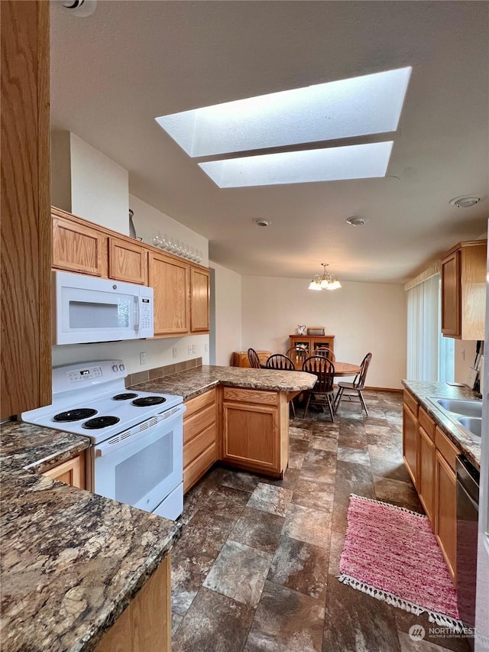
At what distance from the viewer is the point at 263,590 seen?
55.4 inches

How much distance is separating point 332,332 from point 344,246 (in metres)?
3.16

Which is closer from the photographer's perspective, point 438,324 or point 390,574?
point 390,574

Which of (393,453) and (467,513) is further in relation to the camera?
(393,453)

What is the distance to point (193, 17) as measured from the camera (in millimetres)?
852

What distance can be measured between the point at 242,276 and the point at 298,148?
4.97 meters

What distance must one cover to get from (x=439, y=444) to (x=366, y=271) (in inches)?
134

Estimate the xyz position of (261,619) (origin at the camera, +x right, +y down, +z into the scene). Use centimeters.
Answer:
(8, 141, 127)

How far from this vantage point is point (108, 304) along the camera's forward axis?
163 cm

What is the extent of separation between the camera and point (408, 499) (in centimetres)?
217

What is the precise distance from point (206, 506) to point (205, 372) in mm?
1251

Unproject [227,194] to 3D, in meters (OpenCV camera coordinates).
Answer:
(-0.13, -1.00, 2.01)

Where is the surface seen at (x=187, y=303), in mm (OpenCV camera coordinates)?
(-544, -219, 2523)

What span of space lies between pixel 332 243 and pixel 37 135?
292cm

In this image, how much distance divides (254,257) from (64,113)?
2921 mm

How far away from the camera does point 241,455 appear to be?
2506 millimetres

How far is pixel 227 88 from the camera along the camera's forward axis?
1.13m

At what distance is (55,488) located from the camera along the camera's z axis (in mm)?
862

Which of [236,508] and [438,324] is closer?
[236,508]

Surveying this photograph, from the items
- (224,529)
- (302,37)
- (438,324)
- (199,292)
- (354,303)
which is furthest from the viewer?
(354,303)

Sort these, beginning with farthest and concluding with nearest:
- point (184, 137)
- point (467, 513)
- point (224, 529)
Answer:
point (224, 529), point (184, 137), point (467, 513)

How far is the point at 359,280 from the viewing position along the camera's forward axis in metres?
5.55

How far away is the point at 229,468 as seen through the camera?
259 centimetres
